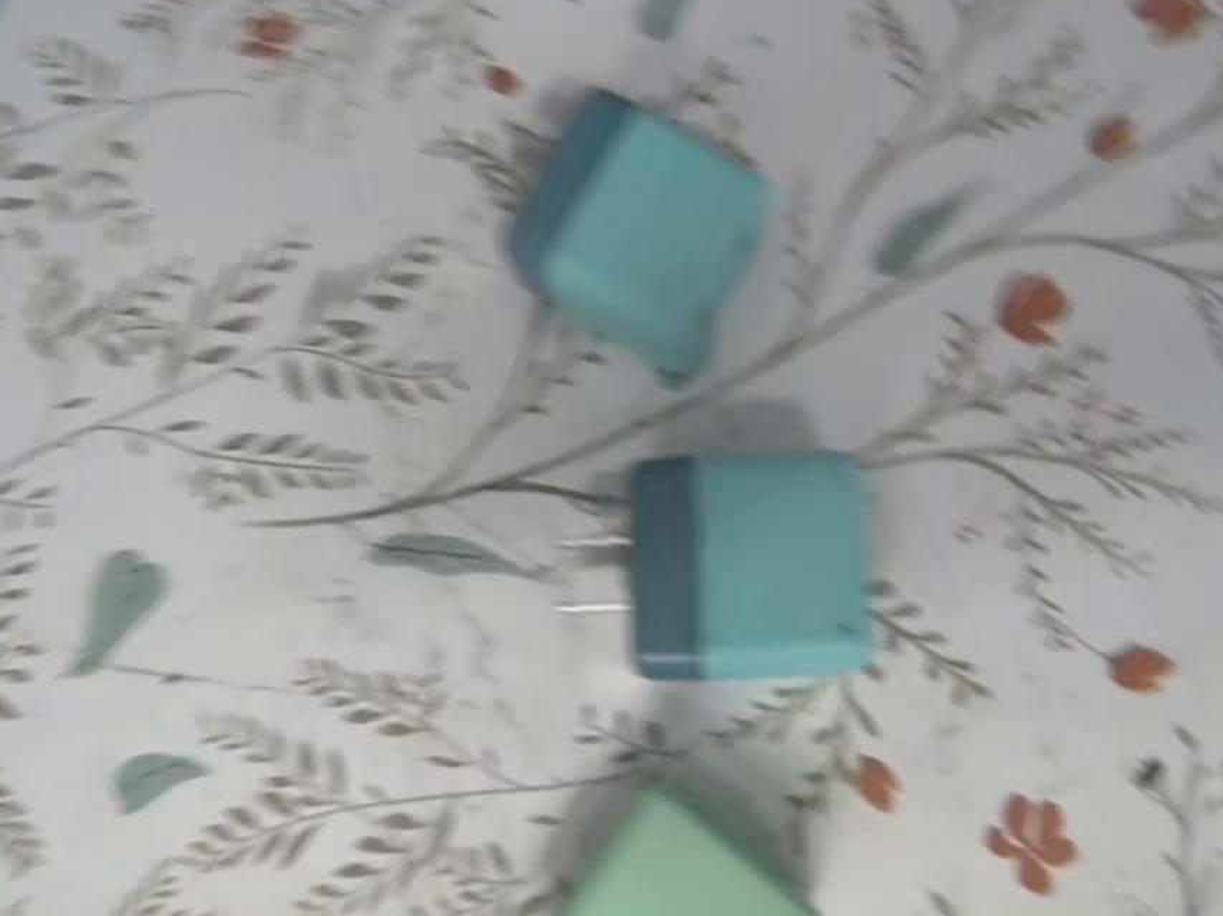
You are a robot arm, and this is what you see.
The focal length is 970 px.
Input: How wide is the plug at pixel (640,218) from the gripper's point of view (centimetres)? Tell me briefly.
Output: Maybe 4.7 cm.
Input: I want to know how far the plug at pixel (640,218) is from the camera. Give it in centimetres. Answer in a sentence.
Output: I'd estimate 20.1 cm.
